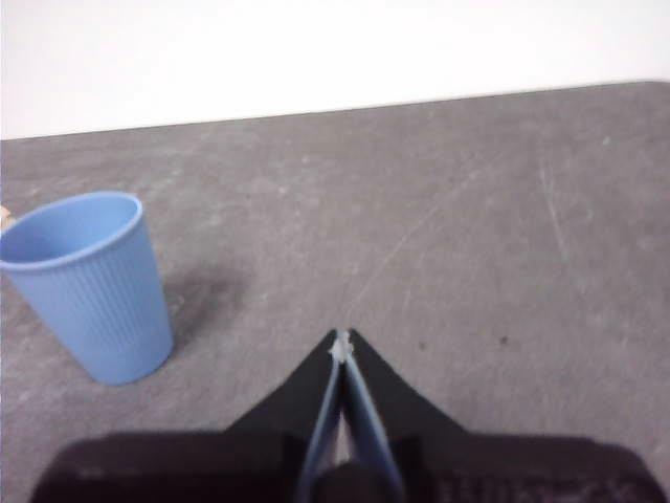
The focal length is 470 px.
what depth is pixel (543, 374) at Roughly 0.277m.
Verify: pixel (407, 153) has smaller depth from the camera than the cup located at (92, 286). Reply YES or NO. NO
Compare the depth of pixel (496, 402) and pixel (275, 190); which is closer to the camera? Pixel (496, 402), I think.
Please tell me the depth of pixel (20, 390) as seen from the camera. 0.314m.
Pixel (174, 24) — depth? Approximately 0.670m.
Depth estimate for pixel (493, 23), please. That's 0.655m.
